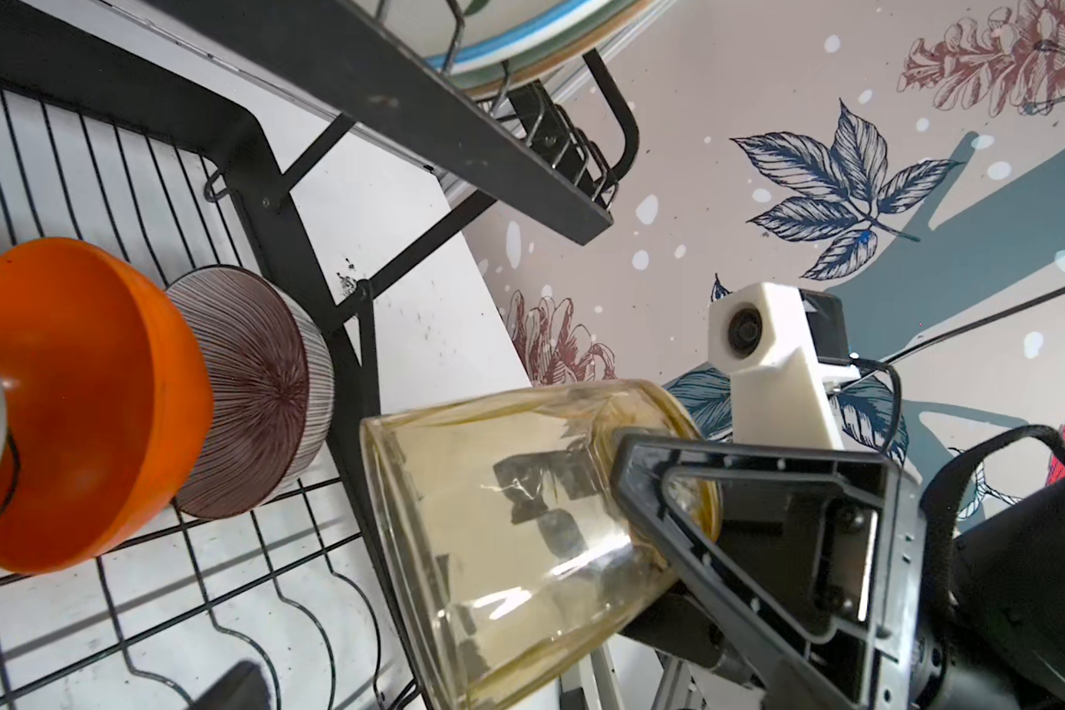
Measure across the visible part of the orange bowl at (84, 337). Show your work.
True size ≈ 10.5 cm
Opposite edges: (66, 239), (105, 549)
Apparent size = √((105 - 66)² + (549 - 239)²) = 312 px
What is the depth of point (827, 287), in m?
0.59
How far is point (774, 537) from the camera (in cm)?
16.4
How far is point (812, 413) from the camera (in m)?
0.20
